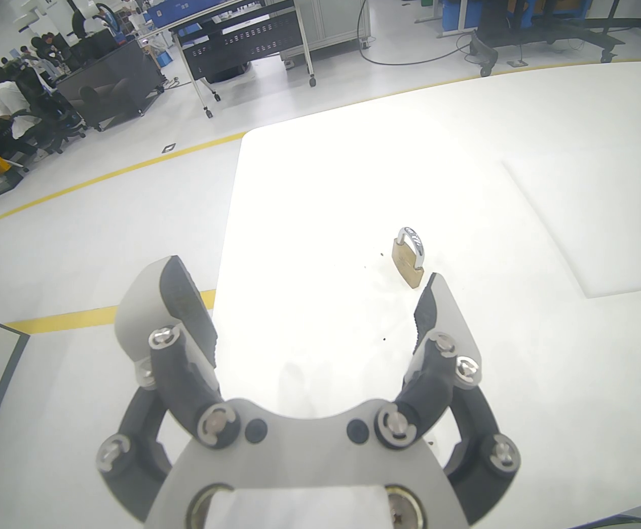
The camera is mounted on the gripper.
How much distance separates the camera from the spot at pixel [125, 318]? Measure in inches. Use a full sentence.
Along the camera's viewing axis, the spot at pixel [125, 318] is 3.3 inches out.

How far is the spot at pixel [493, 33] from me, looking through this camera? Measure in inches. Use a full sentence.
From the viewpoint of this photo, the spot at pixel [493, 33] is 66.6 inches away.

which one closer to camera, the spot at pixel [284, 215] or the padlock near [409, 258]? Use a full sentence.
Between the spot at pixel [284, 215] and the padlock near [409, 258], the one closer to the camera is the padlock near [409, 258].

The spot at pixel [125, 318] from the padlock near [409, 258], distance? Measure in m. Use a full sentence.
The estimated distance from the padlock near [409, 258] to the spot at pixel [125, 318] is 0.215 meters.

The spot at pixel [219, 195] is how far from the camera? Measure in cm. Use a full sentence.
The distance between the lens and the spot at pixel [219, 195] is 160.5 centimeters.

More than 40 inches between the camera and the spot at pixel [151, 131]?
Yes

